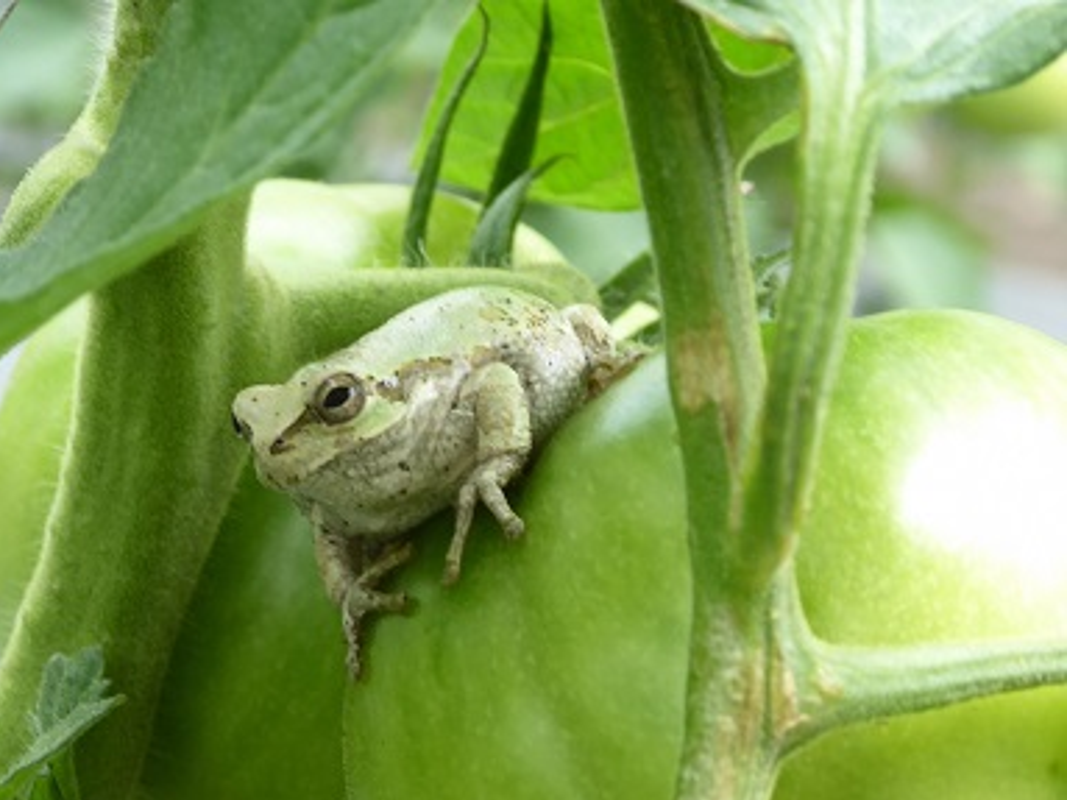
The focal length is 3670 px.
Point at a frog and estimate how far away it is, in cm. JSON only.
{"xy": [422, 430], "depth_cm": 29.4}
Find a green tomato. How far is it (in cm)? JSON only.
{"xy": [238, 639], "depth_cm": 32.0}
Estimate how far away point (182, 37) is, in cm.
25.7
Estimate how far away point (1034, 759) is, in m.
0.274
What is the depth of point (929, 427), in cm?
28.0
